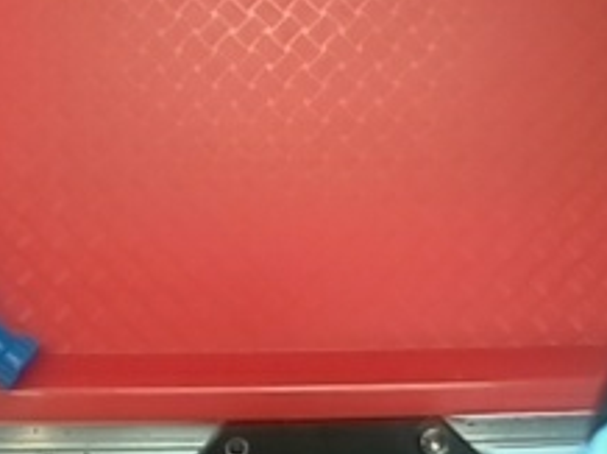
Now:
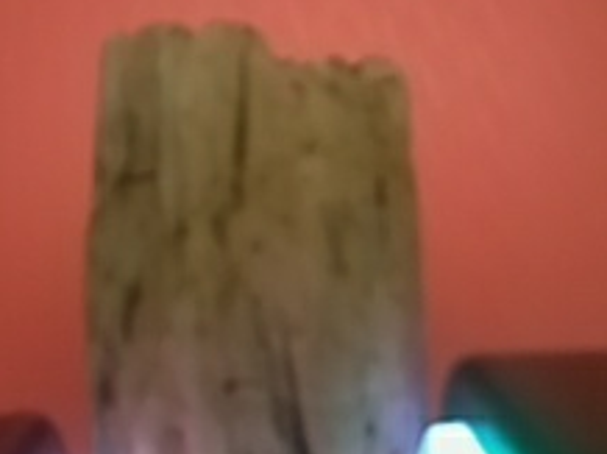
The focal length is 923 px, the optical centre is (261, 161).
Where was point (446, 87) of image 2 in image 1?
out of view
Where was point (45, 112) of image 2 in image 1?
out of view
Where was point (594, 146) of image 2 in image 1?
out of view
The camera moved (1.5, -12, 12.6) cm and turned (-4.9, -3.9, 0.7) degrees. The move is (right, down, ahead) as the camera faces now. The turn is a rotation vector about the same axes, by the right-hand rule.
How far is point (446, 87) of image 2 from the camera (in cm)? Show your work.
Match in image 1: out of view, so can't triangulate
Depth ≈ 16.4 cm
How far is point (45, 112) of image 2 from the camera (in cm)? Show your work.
Match in image 1: out of view, so can't triangulate
Depth ≈ 16.8 cm
